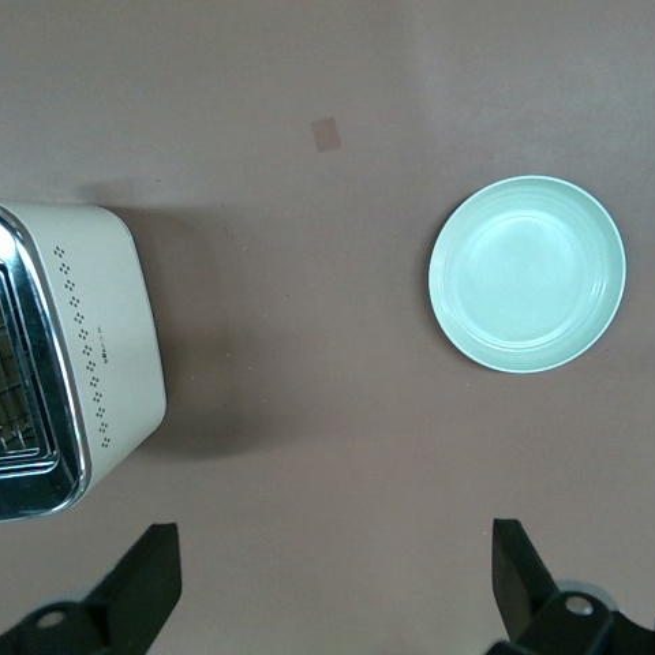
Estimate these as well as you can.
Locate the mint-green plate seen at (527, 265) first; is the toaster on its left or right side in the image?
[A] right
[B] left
B
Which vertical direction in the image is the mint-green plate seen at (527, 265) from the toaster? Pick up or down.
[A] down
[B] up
B
